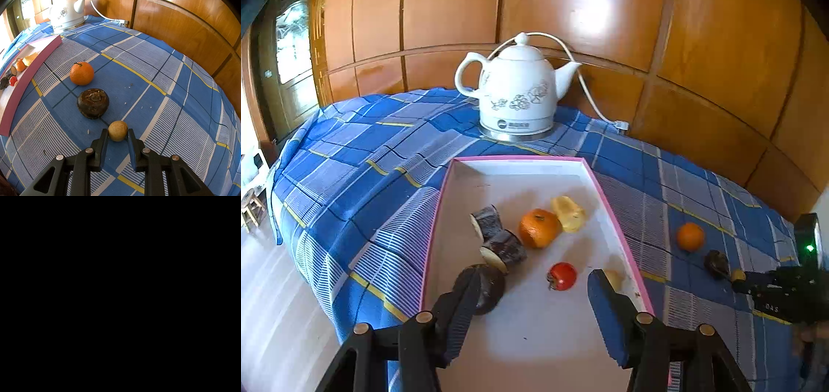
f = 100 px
Camera distance of the small tan round fruit near (118, 130)?
1: 0.59 m
2: 0.34 m
3: 0.19 m
4: 0.11 m
=> 4
Can you estimate how far the spot at (145, 106) is from the small tan round fruit near (118, 130)?
1: 0.07 m
2: 0.03 m
=> 1
Depth to the orange near (82, 73), please.
1: 0.10 m
2: 0.14 m
=> 2
checking depth order, the spot at (46, 71) or the spot at (160, 132) nearer the camera?
1: the spot at (160, 132)
2: the spot at (46, 71)
=> 1
